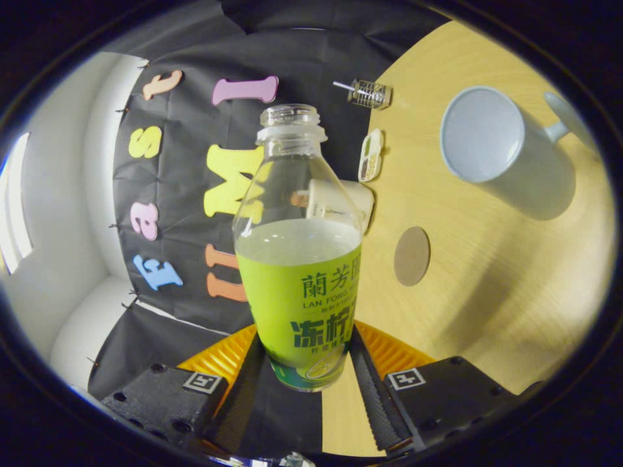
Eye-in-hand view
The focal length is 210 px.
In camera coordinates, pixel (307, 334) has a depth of 0.086 m.
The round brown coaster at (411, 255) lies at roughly 0.332 m from the camera.
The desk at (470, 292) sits 0.171 m from the camera.
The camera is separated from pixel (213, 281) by 0.966 m.
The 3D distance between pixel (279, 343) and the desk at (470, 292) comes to 0.209 m.
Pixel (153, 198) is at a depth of 0.816 m.
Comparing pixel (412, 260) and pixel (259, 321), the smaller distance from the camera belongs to pixel (259, 321).
